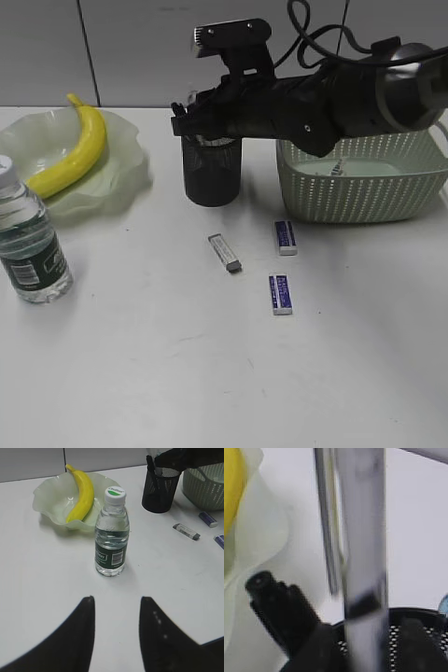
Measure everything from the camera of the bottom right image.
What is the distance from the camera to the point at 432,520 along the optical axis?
30.1cm

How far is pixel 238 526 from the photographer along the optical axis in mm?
286

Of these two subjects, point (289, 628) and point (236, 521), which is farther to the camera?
point (236, 521)

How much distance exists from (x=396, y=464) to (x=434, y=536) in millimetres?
74

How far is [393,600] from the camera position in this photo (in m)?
0.268

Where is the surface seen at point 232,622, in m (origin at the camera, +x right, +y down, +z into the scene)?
(-0.053, 0.032, 0.249)

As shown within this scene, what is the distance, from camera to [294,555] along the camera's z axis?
0.993ft

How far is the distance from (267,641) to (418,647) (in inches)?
6.06

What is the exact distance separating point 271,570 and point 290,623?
0.566 ft

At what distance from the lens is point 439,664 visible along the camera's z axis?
95 mm

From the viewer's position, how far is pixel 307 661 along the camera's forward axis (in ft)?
0.318

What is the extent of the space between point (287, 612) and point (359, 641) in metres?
0.028

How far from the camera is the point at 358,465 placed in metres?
0.092

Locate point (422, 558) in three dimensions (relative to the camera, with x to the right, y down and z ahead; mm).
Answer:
(52, -1, 284)

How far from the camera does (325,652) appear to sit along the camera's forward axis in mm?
102

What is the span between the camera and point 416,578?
0.275 meters

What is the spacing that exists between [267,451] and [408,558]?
0.514ft

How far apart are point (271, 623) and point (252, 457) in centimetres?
18.3

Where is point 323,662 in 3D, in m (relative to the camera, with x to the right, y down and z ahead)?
(-0.003, 0.021, 0.098)
